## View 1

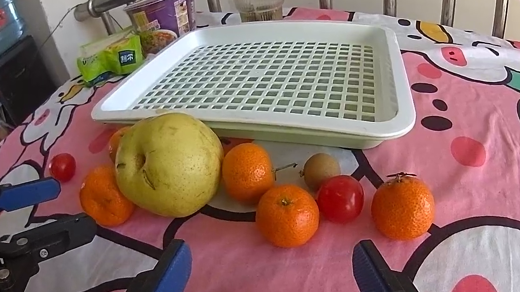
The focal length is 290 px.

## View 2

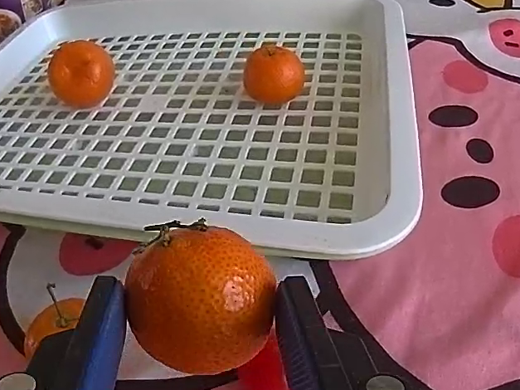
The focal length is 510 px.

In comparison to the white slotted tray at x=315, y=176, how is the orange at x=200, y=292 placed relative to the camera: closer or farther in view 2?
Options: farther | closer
closer
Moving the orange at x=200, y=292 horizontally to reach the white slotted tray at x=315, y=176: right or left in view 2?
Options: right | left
right
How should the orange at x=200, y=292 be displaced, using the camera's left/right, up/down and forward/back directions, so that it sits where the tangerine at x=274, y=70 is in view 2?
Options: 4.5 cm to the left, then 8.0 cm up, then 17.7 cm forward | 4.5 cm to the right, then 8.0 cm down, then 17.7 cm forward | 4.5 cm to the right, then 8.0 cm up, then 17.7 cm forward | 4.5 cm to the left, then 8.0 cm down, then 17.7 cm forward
4.5 cm to the right, then 8.0 cm up, then 17.7 cm forward
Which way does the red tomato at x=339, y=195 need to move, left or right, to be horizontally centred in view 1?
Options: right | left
left
